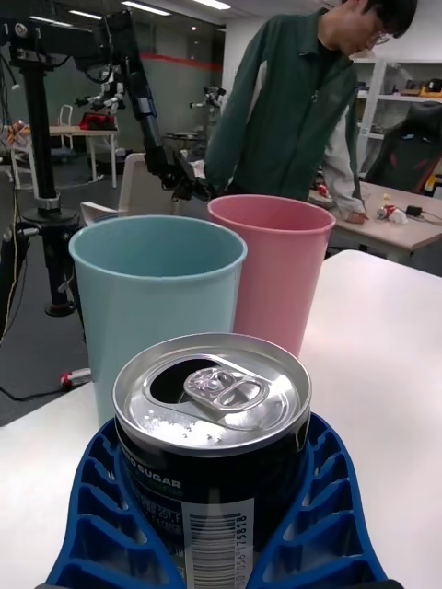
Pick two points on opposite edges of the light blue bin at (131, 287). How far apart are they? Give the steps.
Physical span ≈ 14.0 cm
Edges: (84, 325), (236, 299)
Span in the image = √((236 − 84)² + (325 − 299)²) = 154 px
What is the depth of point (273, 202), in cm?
53.4
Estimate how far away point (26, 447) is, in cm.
38.6
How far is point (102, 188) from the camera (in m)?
4.923
